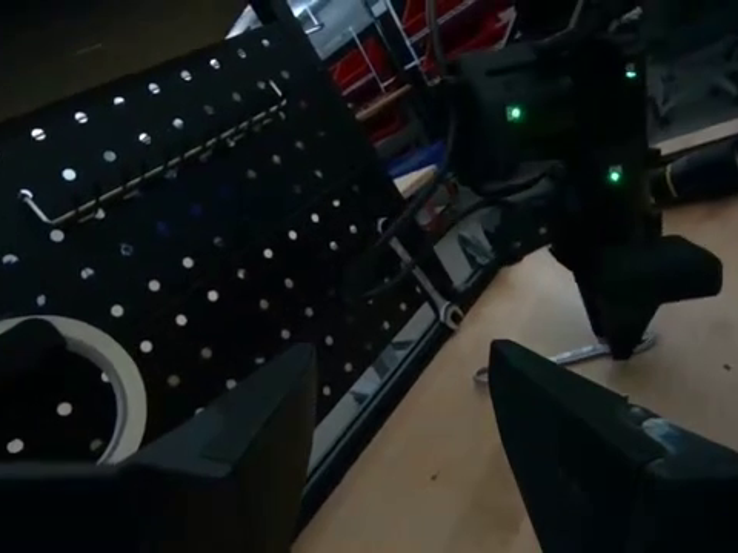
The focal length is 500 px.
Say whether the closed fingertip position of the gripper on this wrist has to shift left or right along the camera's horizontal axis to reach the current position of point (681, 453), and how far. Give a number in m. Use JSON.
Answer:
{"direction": "right", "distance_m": 0.030}

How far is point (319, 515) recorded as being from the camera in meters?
0.391

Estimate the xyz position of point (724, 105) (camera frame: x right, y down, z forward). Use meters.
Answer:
(2.019, -0.974, 2.828)

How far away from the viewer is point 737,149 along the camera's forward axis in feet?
1.574

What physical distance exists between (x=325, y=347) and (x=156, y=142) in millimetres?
222

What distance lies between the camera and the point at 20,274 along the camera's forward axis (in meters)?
0.312

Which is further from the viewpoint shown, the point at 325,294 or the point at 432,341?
the point at 432,341

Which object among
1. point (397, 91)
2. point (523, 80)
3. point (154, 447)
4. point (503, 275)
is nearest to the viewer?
point (154, 447)

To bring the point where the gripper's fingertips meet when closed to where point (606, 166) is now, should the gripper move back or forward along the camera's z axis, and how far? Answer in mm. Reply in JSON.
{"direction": "forward", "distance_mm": 194}

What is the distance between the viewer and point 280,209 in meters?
0.447

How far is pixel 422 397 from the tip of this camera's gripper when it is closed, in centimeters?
36.3

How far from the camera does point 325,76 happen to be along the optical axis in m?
0.503

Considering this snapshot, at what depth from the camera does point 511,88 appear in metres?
0.277

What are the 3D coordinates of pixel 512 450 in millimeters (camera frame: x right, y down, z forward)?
(28, 34, 98)

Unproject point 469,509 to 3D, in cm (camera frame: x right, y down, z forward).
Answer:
(6.5, 15.0, 31.9)

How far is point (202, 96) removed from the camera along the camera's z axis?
41.8 centimetres

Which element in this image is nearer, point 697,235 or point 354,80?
point 697,235

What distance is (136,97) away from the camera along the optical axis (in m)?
0.382

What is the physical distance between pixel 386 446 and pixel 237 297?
0.178m

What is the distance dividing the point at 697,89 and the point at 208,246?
353.2cm

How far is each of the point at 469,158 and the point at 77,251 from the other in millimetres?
267

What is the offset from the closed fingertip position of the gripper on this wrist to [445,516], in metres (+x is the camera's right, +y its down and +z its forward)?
(0.041, 0.138, 0.215)

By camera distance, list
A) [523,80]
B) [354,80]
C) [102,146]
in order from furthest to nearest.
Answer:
1. [354,80]
2. [102,146]
3. [523,80]

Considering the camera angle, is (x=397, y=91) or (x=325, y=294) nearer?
(x=325, y=294)

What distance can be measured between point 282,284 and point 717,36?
11.296 ft

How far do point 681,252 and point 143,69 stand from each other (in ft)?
1.313

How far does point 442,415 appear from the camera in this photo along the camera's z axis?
1.379 ft
